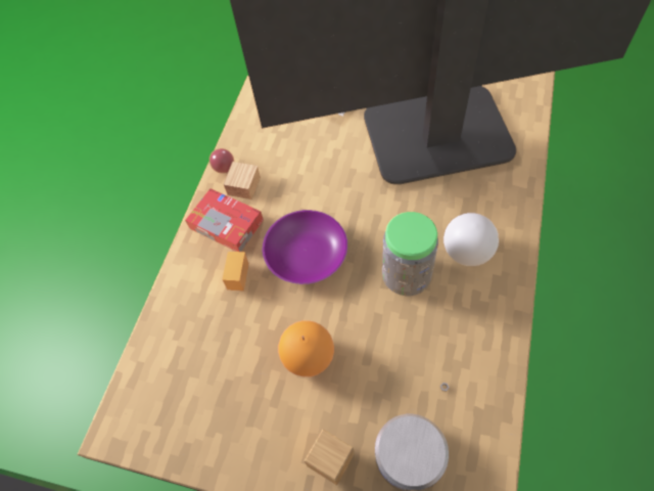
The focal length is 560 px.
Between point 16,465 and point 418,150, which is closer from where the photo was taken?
point 418,150

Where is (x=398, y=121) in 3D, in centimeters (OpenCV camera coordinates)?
(11.8, -20.6, 93.7)

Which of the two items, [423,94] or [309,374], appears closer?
[309,374]

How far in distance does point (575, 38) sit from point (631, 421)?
99.5cm

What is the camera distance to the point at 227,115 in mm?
1964

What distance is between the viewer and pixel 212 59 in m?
2.110

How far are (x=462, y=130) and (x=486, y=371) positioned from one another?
0.399 metres

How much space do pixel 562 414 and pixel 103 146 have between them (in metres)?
1.634

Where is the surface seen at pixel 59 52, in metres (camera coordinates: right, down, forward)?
(-1.038, -0.748, 2.190)

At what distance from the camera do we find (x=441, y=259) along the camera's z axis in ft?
2.672

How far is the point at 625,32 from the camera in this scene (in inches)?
31.88

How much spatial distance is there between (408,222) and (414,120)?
0.291m

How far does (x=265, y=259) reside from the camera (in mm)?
806

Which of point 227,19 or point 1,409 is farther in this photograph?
point 227,19

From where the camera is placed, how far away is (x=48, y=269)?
1.699 m

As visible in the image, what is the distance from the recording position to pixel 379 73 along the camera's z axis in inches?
30.92

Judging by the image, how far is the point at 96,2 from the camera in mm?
2330

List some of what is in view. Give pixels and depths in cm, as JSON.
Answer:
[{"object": "ball", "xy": [221, 161], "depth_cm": 88.9}, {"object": "bowl", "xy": [305, 247], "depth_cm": 83.6}, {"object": "can", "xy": [411, 452], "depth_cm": 65.2}, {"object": "box", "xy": [225, 220], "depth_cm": 84.3}]
